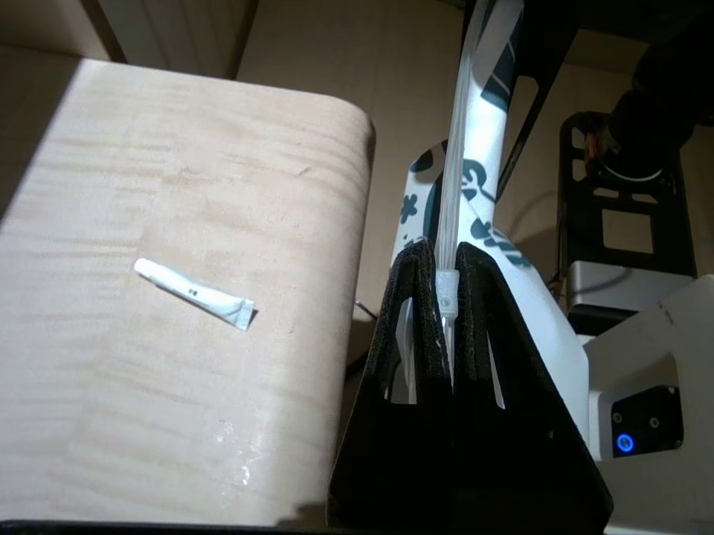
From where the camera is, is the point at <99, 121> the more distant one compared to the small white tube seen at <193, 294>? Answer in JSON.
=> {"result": true}
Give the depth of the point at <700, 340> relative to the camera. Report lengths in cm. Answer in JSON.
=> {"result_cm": 27.3}
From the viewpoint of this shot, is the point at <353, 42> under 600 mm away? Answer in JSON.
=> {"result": false}
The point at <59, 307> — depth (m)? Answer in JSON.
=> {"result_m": 0.291}
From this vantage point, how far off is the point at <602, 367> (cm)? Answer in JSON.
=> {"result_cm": 40.7}
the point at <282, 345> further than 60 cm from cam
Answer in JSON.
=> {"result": false}
